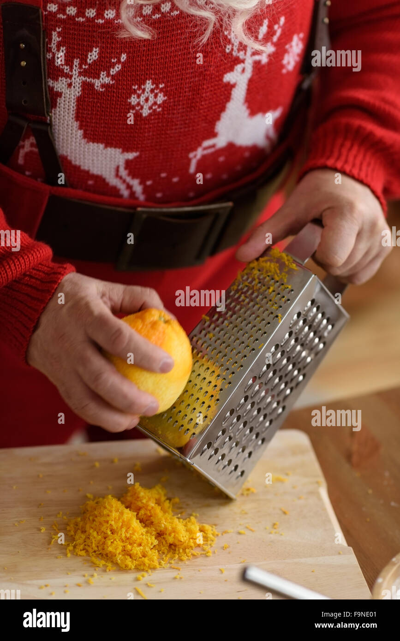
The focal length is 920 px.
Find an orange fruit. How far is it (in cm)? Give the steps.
Position in the image: (168, 343)
Edges: (151, 308), (164, 411)
Span in the image = √((164 - 151)² + (411 - 308)²) = 104 px
Real span ≈ 7.7 cm
Depth = focal length × real span / span in the image = 920 × 7.7 / 104 = 68.1 cm
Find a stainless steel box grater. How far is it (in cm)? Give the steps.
Position in the image: (246, 368)
Edges: (192, 466), (319, 225)
Span in the image = √((319 - 192)² + (466 - 225)²) = 272 px
Real span ≈ 21.4 cm
Depth = focal length × real span / span in the image = 920 × 21.4 / 272 = 72.4 cm
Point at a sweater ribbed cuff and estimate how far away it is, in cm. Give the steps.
Position in the image: (348, 154)
Edges: (313, 133), (384, 177)
Span in the image = √((384 - 313)² + (177 - 133)²) = 84 px
Real span ≈ 7.3 cm
Depth = focal length × real span / span in the image = 920 × 7.3 / 84 = 80.0 cm
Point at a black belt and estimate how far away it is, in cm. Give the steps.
Position in the image: (149, 229)
Edges: (38, 239), (253, 220)
Span in the image = √((253 - 38)² + (239 - 220)²) = 216 px
Real span ≈ 18.8 cm
Depth = focal length × real span / span in the image = 920 × 18.8 / 216 = 80.1 cm
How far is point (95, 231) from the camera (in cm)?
77.8
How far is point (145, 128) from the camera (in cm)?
75.3
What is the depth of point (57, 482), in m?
0.764
